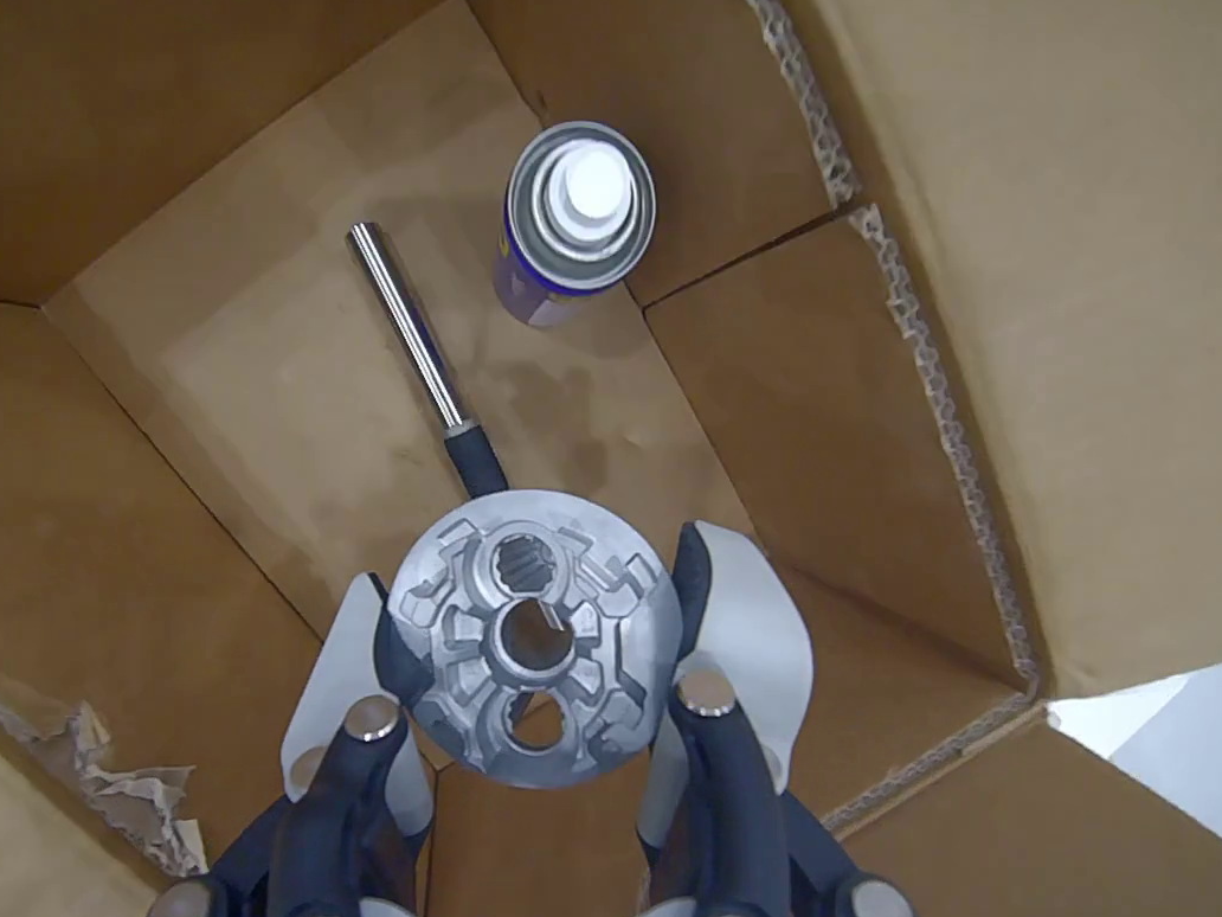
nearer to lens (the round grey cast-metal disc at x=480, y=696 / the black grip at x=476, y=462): round grey cast-metal disc
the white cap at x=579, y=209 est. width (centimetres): 2.3
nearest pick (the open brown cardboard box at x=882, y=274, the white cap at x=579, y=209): open brown cardboard box
